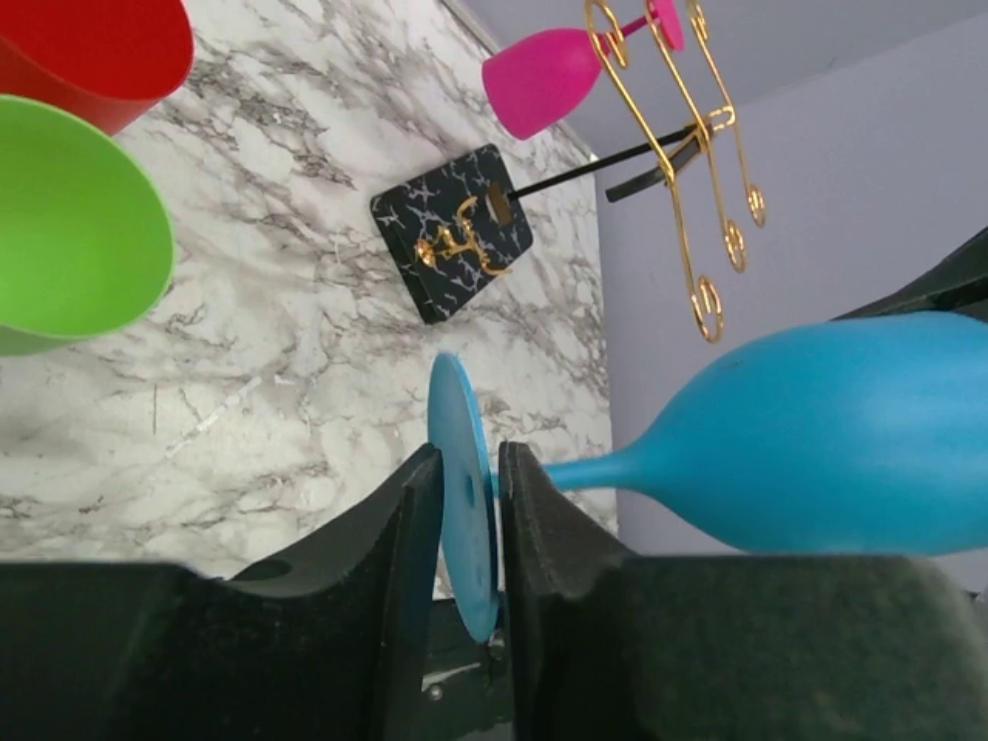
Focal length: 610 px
Prompt: Would a gripper entering from the left border of the photo reach the red cup located at column 101, row 60 sooner than one entering from the right border?
Response: Yes

Prompt: Is a small leftward camera yaw a good way to centre the red cup located at column 101, row 60?
Response: Yes

